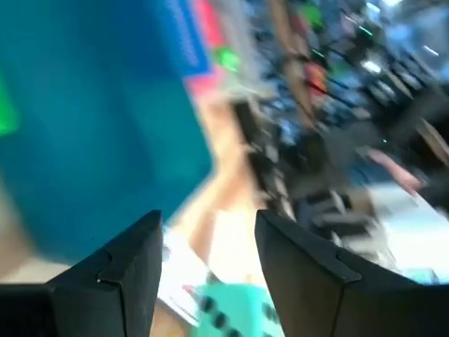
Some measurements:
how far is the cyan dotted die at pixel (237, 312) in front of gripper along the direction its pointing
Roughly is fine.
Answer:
14 centimeters
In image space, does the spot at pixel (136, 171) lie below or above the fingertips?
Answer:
Above
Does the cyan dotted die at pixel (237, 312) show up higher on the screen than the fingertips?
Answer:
No
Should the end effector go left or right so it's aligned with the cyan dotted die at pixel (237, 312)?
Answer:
Right
